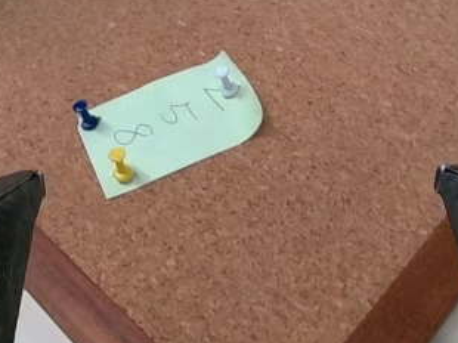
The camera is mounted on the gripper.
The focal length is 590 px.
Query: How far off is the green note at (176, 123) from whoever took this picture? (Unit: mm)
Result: The camera is 247 mm from the green note at (176, 123).
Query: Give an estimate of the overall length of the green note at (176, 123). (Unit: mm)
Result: I'd say 75 mm.
